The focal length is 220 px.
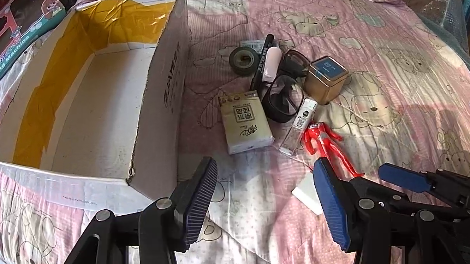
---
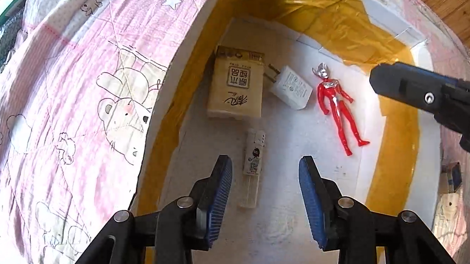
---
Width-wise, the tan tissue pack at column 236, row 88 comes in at five centimetres.
